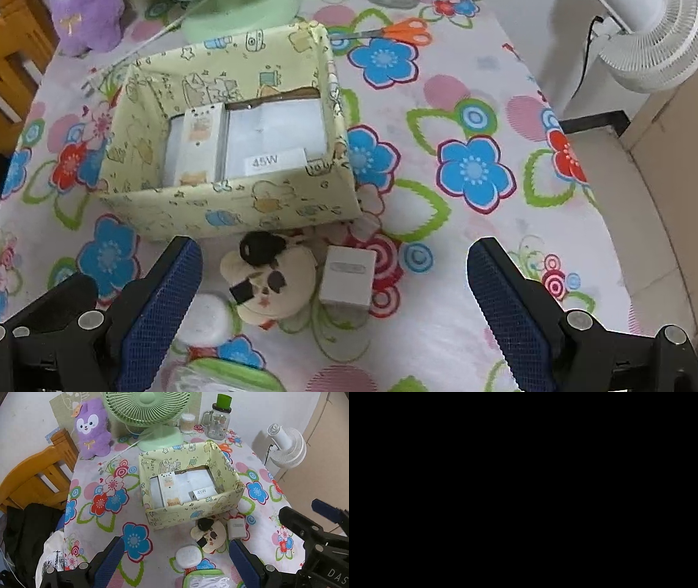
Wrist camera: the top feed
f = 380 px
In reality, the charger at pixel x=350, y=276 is 4 centimeters wide.
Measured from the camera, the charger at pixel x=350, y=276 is 28 centimeters away.
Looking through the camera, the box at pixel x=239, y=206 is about 27 centimeters away.
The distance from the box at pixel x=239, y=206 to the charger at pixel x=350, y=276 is 10 centimeters.
